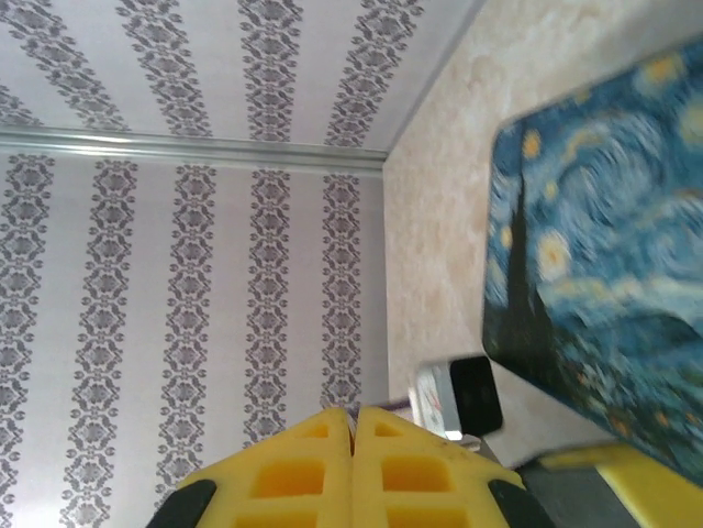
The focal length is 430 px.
Would you say pixel <651, 146> is behind the box at <593, 275>, depth-wise, from the camera's view? Reply YES or NO. NO
whats closer to the camera pixel <393, 246> or pixel <441, 419> Pixel <441, 419>
From this vantage point, how far off is pixel <428, 261> (cm)? No need to be exact. Spell it out. Fifty-five centimetres
Judging by depth only, is pixel <587, 256> nearer to the viewer than pixel <432, 26>? Reply YES or NO. YES
Q: distance between the box at <593, 275> and pixel <393, 246> (cm)? No need to be exact. Spell it out. Fifty-five centimetres
what depth is pixel <196, 359> at
In cm, please. No need to be exact. Spell it out. Seventy-three centimetres
